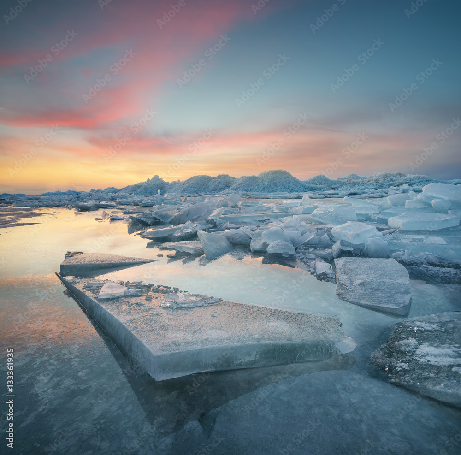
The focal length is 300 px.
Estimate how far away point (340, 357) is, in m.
2.057
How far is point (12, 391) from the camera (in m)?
1.846
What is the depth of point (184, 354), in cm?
188.5
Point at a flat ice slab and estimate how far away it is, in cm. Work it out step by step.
Position in the image: (207, 332)
Edges: (60, 279), (352, 348)
Apparent size = sqrt((352 - 60)^2 + (348 - 279)^2) = 300 px
Physical size ≈ 213.2 cm
Distance = focal length * physical size / apparent size = 300 * 213.2 / 300 = 213.2 cm
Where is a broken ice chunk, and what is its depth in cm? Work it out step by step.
Position in the image: (374, 283)
Edges: (335, 269), (410, 297)
Apparent size = sqrt((410 - 335)^2 + (297 - 269)^2) = 80 px
Physical size ≈ 79.8 cm
Distance = focal length * physical size / apparent size = 300 * 79.8 / 80 = 299.2 cm
